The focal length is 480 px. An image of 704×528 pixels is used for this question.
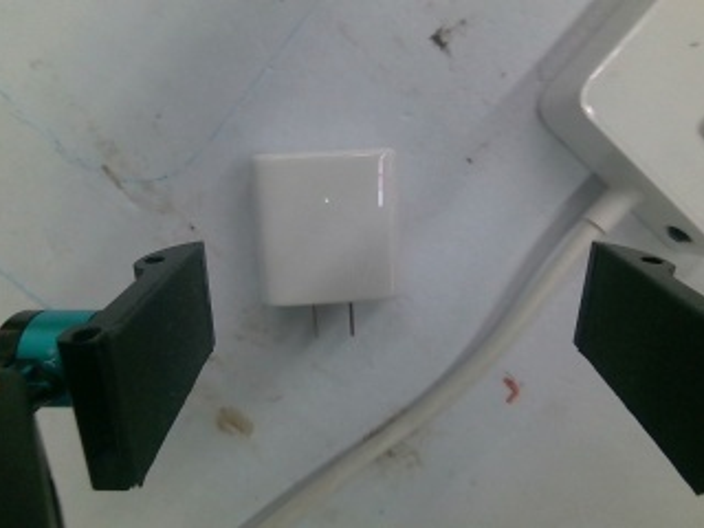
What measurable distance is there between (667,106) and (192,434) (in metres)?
0.202

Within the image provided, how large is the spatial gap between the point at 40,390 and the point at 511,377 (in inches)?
6.41

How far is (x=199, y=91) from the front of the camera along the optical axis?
0.165 m

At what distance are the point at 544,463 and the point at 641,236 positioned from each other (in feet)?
0.326

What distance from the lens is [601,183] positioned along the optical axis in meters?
0.174

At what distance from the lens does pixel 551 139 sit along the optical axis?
0.172 m

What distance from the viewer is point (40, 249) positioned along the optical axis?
6.82 inches

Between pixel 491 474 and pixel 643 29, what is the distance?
169 mm

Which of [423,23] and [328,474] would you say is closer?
[423,23]

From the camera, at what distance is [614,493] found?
0.662 ft

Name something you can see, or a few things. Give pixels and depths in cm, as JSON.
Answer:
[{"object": "small white plug adapter", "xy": [326, 227], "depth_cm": 14.9}]

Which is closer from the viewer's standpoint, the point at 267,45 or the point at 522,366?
the point at 267,45

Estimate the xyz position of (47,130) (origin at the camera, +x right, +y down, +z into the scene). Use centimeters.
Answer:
(-10.6, -4.6, 16.5)

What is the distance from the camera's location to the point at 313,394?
0.188 meters

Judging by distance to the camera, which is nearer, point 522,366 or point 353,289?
point 353,289

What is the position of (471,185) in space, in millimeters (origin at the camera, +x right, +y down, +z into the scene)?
(44, -28, 174)

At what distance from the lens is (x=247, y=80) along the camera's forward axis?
0.165 meters

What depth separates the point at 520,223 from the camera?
0.177 m
